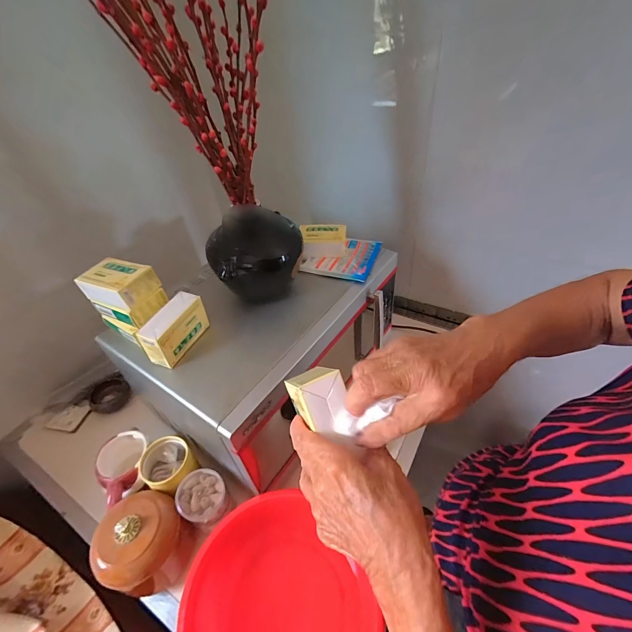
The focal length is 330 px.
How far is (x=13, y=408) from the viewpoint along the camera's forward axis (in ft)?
2.641

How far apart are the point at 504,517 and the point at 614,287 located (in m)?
0.234

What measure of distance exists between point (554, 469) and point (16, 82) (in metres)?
0.978

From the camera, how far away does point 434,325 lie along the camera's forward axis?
93.5cm

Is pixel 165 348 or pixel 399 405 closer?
pixel 399 405

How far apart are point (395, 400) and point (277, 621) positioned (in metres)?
0.496

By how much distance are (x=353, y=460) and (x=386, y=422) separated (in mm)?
38

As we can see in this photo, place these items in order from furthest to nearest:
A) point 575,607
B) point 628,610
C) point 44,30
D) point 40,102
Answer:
point 40,102 → point 44,30 → point 575,607 → point 628,610

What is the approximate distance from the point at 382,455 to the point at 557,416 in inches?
5.86

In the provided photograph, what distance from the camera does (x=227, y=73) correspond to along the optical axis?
0.461 meters

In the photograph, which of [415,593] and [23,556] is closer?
[415,593]

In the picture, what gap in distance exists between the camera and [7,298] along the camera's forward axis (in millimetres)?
789

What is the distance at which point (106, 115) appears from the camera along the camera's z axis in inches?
27.09

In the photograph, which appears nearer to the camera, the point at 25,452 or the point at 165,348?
the point at 165,348

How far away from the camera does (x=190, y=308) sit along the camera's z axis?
0.522m

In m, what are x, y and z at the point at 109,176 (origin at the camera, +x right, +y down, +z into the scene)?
(-0.492, -0.332, 0.785)

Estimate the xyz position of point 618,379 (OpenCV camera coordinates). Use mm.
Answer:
(257, 54, 280)

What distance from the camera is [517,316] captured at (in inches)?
11.31

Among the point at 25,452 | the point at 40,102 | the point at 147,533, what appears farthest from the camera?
the point at 25,452

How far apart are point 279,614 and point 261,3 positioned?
2.645 ft

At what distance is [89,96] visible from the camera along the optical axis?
2.143 ft

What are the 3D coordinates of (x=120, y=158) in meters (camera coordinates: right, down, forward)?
(-0.454, -0.364, 0.765)

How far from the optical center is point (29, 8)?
0.529m
